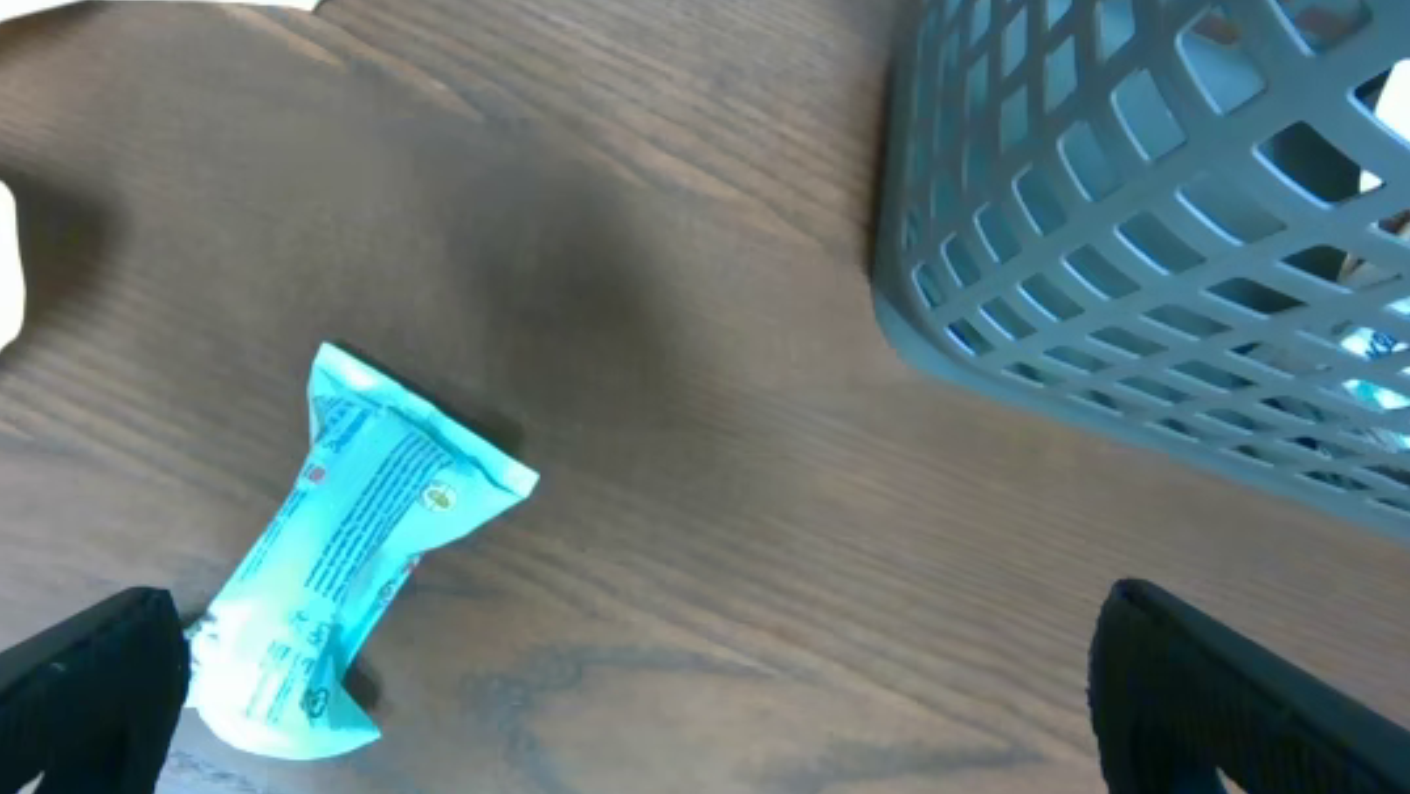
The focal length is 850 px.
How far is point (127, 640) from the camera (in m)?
0.087
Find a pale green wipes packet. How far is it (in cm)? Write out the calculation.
Position in the image: (404, 480)
Opposite edges: (226, 741), (433, 407)
Size in pixels = √((433 - 226)² + (741 - 407)²) = 393 px
Real size ≈ 11.4 cm
Depth = focal length · real size / size in pixels = 850 · 11.4 / 393 = 24.7 cm
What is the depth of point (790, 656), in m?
0.310
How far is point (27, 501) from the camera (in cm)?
26.7
